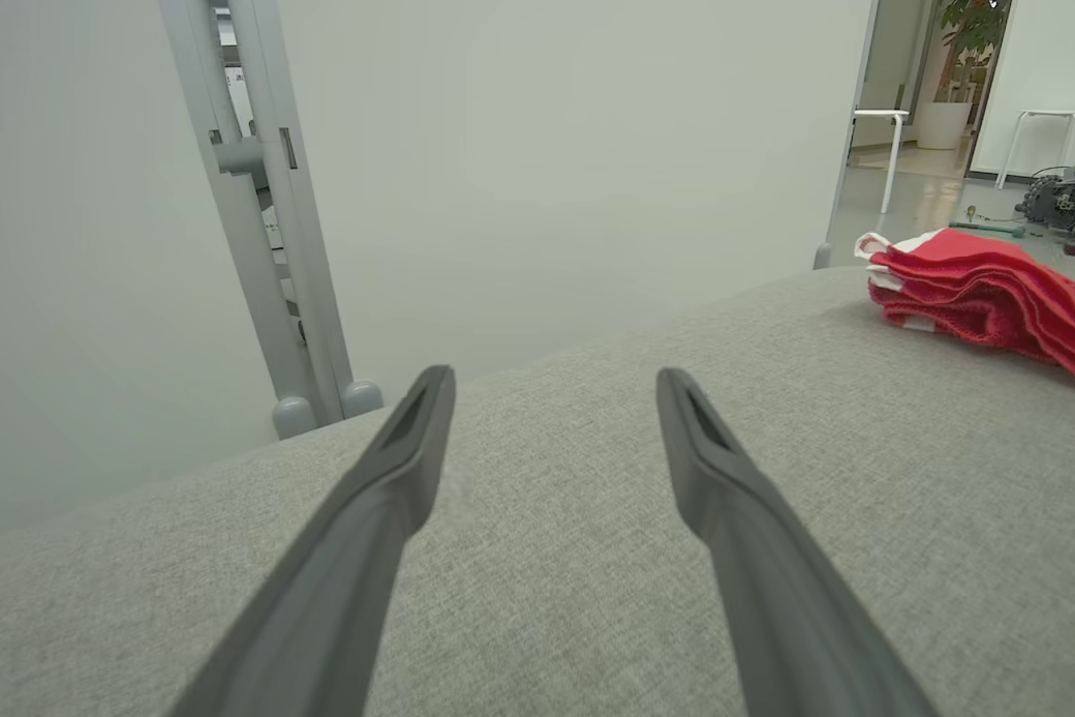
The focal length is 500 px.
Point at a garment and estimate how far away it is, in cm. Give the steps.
Position in the image: (1014, 306)
Opposite edges: (999, 349), (1028, 255)
Apparent size = √((1028 − 999)² + (349 − 255)²) = 98 px
True size ≈ 5.4 cm
Distance from the camera = focal length × true size ÷ apparent size = 500 × 5.4 ÷ 98 = 27.6 cm
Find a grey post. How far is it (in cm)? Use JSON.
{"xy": [259, 216], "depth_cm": 45.8}
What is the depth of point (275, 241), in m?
0.47
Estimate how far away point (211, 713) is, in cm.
4.6
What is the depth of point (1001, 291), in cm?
27.4
